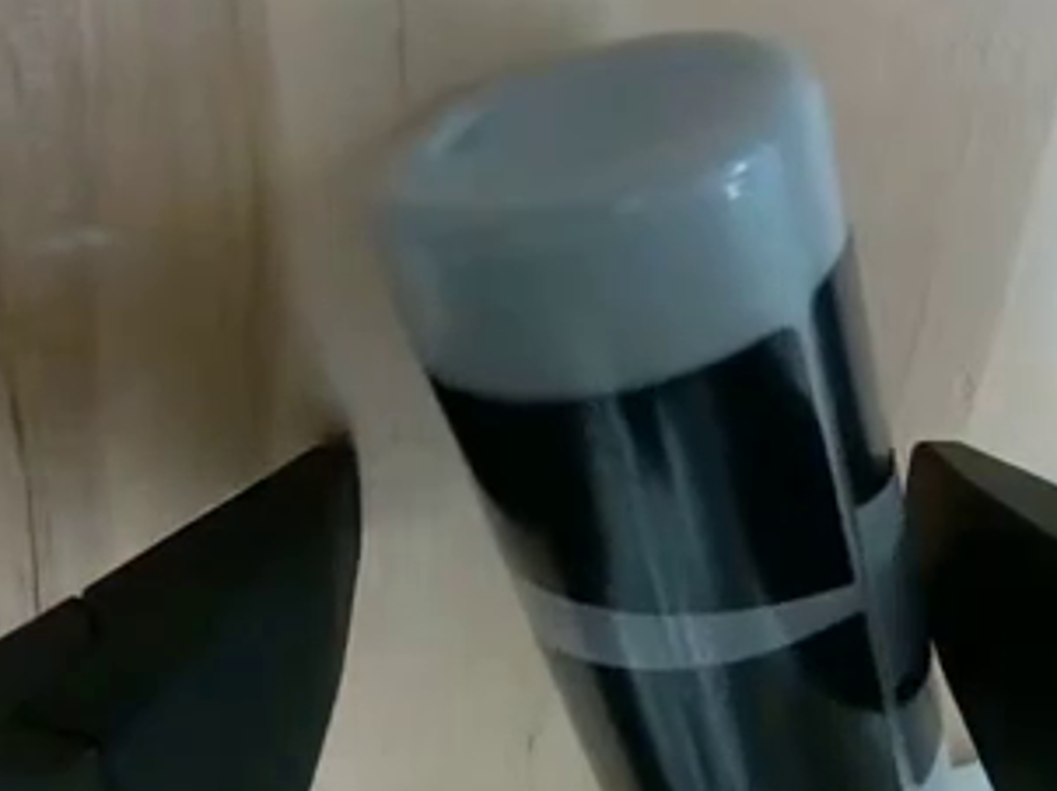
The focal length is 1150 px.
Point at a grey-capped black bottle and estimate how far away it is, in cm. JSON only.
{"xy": [659, 533], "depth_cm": 8.0}
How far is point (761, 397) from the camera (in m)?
0.08
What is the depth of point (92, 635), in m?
0.07
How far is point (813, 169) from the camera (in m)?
0.08
